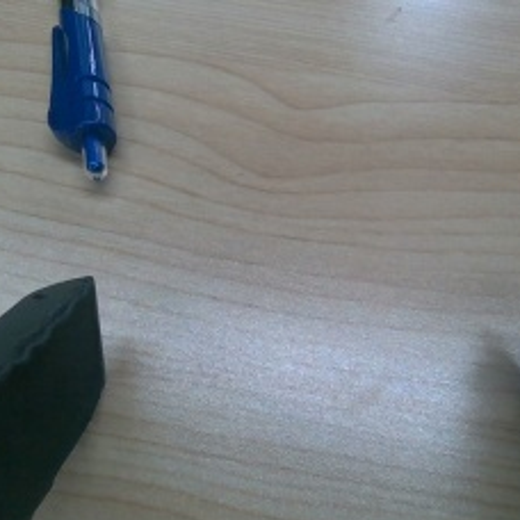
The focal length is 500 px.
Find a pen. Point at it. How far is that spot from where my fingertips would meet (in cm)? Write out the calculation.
Where the fingertips would meet: pixel (309, 302), depth: about 11.2 cm
Pen: pixel (83, 85), depth: about 12.6 cm
Ahead = object depth - fingertip depth = 12.6 - 11.2 = 1.4 cm
Right of the fingertips: about -5.7 cm
Down from the fingertips: about -5.5 cm
Total distance = sqrt(ahead^2 + right^2 + down^2) = sqrt(1.4^2 + (-5.7)^2 + (-5.5)^2) = 8.0 cm
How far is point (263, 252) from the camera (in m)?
0.116
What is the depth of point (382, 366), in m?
0.103
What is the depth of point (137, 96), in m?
0.138
